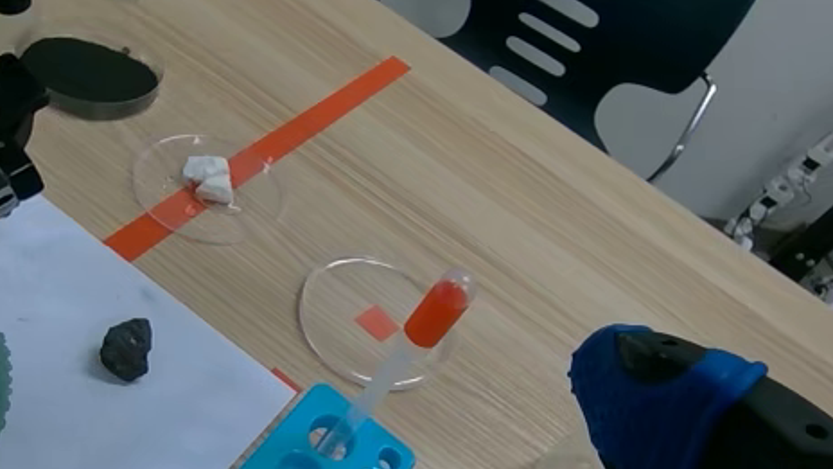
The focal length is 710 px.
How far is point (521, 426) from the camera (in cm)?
39.6
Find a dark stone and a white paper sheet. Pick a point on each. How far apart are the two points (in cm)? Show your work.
Dark stone: pixel (124, 349), depth ≈ 32.4 cm
White paper sheet: pixel (101, 466), depth ≈ 30.5 cm
Difference across the image ≈ 5.1 cm
Depth difference = 32.4 - 30.5 = 1.9 cm
Total distance = √(difference across the image² + depth difference²) = √(5.1² + 1.9²) = 5.4 cm
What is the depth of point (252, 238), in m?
0.412
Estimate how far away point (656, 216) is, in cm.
57.0
